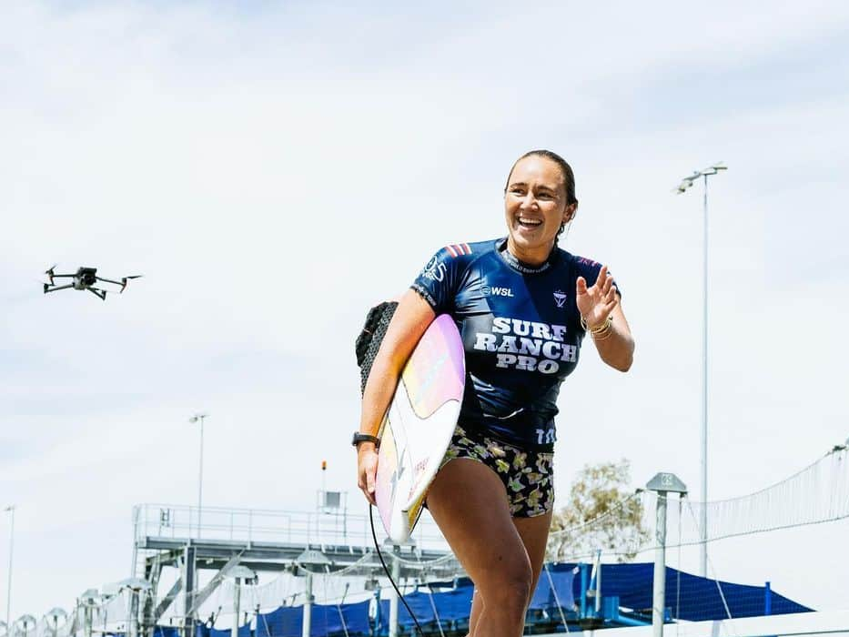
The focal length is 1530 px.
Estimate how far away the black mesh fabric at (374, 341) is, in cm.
530.9
